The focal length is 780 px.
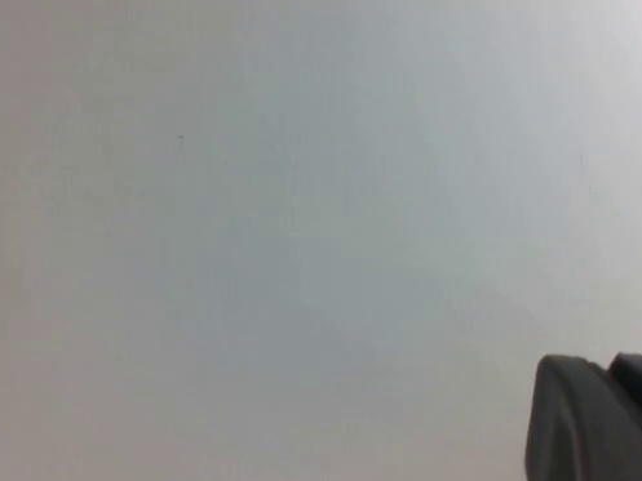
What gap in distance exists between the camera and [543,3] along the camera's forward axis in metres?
0.525

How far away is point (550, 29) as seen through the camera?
52.6cm

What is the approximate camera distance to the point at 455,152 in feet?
1.693

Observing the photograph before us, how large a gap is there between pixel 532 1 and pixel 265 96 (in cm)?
18.6

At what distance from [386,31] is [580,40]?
129 millimetres

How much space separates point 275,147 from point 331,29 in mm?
84

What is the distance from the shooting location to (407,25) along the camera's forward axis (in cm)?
51.6

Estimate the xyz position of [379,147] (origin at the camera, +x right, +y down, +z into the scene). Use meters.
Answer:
(0.038, -0.061, 0.513)

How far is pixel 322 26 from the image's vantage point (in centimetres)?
50.9

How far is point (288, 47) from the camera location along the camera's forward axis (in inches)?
19.97

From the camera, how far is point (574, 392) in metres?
0.098

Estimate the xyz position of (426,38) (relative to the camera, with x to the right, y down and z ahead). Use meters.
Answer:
(0.069, -0.132, 0.517)

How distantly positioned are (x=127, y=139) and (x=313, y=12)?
0.144 m

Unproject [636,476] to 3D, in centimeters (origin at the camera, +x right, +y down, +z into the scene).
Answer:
(3.1, 2.3, 7.8)

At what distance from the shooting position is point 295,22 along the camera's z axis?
50.7cm

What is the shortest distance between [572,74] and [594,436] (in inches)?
18.91

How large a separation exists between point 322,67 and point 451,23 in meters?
0.089

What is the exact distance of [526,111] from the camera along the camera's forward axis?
1.719 feet
